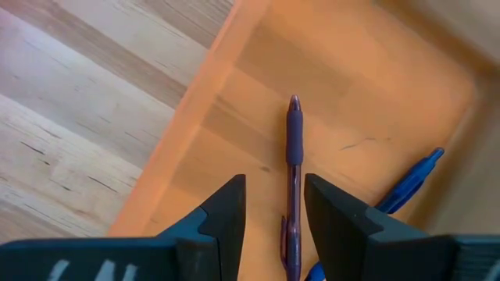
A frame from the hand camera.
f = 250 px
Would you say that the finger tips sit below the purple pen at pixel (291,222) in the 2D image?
no

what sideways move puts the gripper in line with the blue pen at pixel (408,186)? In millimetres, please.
right 100 millimetres

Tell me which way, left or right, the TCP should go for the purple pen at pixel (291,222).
right

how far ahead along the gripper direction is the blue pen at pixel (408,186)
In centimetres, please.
6.3 centimetres

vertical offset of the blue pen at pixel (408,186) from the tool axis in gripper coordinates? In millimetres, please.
down 38 millimetres

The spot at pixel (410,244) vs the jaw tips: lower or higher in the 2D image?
lower

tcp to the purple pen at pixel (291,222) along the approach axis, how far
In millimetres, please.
48 millimetres

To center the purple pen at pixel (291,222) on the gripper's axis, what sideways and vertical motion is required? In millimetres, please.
right 14 millimetres and down 58 millimetres

